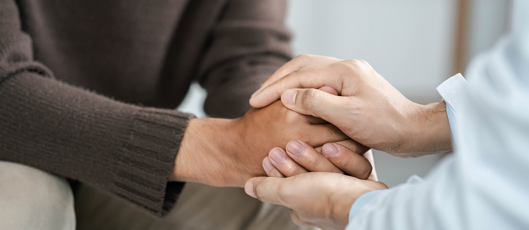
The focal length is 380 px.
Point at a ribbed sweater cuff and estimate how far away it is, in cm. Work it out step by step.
Position in the image: (150, 160)
Edge pixels: (141, 207), (159, 110)
Span in the image = √((159 − 141)² + (207 − 110)²) = 99 px
Physical span ≈ 9.5 cm
Distance from the camera = focal length × physical span ÷ span in the image = 380 × 9.5 ÷ 99 = 36.5 cm
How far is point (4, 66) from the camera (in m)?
0.35
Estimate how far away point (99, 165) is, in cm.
36.1
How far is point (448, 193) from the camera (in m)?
0.19
